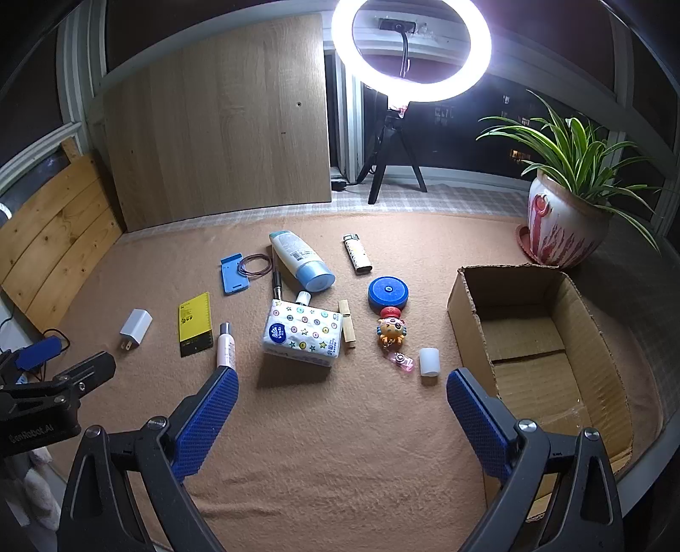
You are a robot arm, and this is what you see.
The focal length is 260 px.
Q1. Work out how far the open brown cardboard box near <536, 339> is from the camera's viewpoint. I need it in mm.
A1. 253 millimetres, roughly.

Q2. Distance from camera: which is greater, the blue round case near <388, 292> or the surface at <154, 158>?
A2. The surface at <154, 158>, I'd say.

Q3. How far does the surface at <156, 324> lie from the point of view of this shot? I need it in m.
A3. Maybe 0.306 metres.

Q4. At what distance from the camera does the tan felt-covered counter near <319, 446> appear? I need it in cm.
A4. Depth: 20.6 centimetres.

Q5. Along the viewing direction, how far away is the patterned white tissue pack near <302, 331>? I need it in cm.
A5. Its depth is about 24.9 centimetres.

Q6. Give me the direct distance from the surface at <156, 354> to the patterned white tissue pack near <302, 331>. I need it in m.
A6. roughly 0.208 metres

